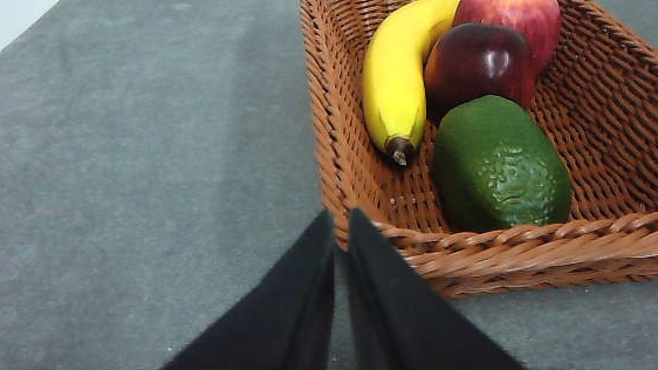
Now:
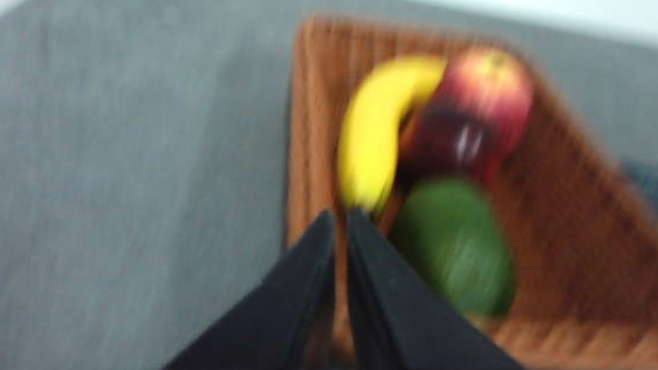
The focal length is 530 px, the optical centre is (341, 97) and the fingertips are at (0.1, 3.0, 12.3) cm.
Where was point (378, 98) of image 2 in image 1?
[397, 37]
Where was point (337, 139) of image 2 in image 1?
[361, 85]
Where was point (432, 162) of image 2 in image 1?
[461, 88]
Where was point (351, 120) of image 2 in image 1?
[372, 63]
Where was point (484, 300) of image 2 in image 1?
[536, 207]
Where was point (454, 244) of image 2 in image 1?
[496, 158]
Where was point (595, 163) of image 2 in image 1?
[641, 47]
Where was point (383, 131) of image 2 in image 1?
[406, 68]
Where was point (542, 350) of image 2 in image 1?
[604, 243]
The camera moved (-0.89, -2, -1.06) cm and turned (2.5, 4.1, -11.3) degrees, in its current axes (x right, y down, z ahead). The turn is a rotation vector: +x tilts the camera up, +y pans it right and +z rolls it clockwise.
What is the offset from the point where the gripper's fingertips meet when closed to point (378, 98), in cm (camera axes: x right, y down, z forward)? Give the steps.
Match in image 1: (397, 37)
Lens distortion: small
With the camera's turn undone = (397, 37) rotated by (-2.5, -4.1, 11.3) degrees = (367, 69)
Disparity in y = 69 - 98 = -29 px
Pixels from centre = 69 - 97 = -28 px
Depth = (focal length * move down - pixels from centre * move ahead) / disparity = (530 * (-2) - (-28) * (-1.06)) / (-29) = (-1060 - 29.68) / (-29) = -1089.68 / (-29) = 37.6 cm
Right of the camera = (x - centre x) * depth / focal length = (378 - 341) * 37.6 / 530 = 2.6 cm
Down from the camera = (y - centre y) * depth / focal length = (98 - 97) * 37.6 / 530 = 0.1 cm
From the fingertips = (right, down, depth) - fingertips = (2.6, 0.1, 37.6) - (0.1, 3.0, 12.3) = (2.5, -2.9, 25.3) cm
Is that point where the fingertips would close? no
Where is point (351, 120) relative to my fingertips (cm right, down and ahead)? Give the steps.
Match in image 1: (372, 63)
Lens distortion: small
With the camera's turn undone = (372, 63) rotated by (-2.5, -4.1, 11.3) degrees = (338, 89)
Disparity in y = 89 - 120 = -31 px
Pixels from centre = 89 - 97 = -8 px
Depth = (focal length * move down - pixels from centre * move ahead) / disparity = (530 * (-2) - (-8) * (-1.06)) / (-31) = (-1060 - 8.48) / (-31) = -1068.48 / (-31) = 34.5 cm
Right of the camera = (x - centre x) * depth / focal length = (351 - 341) * 34.5 / 530 = 0.7 cm
Down from the camera = (y - centre y) * depth / focal length = (120 - 97) * 34.5 / 530 = 1.5 cm
From the fingertips = (right, down, depth) - fingertips = (0.7, 1.5, 34.5) - (0.1, 3.0, 12.3) = (0.6, -1.5, 22.2) cm
Is that point where the fingertips would close? no
